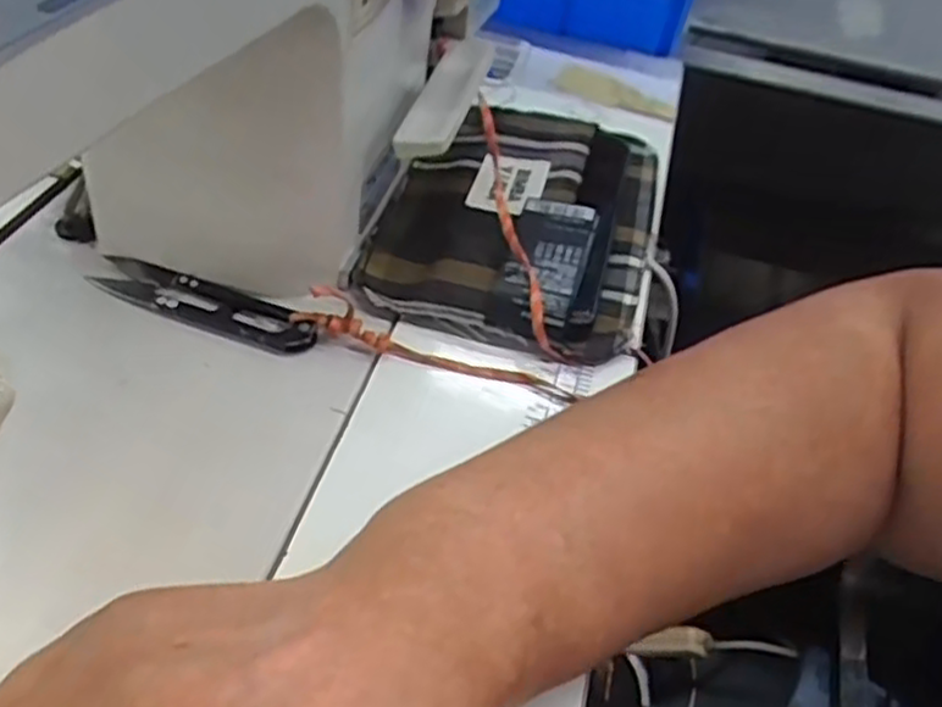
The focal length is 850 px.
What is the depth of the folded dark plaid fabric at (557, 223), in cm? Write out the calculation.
Endpoints: (363, 243), (640, 299)
True size ≈ 14.3 cm
Size in the image = √((640 - 363)² + (299 - 243)²) = 283 px
Distance = focal length · true size / size in the image = 850 · 14.3 / 283 = 43.0 cm
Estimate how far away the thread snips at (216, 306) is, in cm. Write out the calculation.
Endpoints: (89, 276), (309, 348)
True size ≈ 9.9 cm
Size in the image = √((309 - 89)² + (348 - 276)²) = 231 px
Distance = focal length · true size / size in the image = 850 · 9.9 / 231 = 36.4 cm
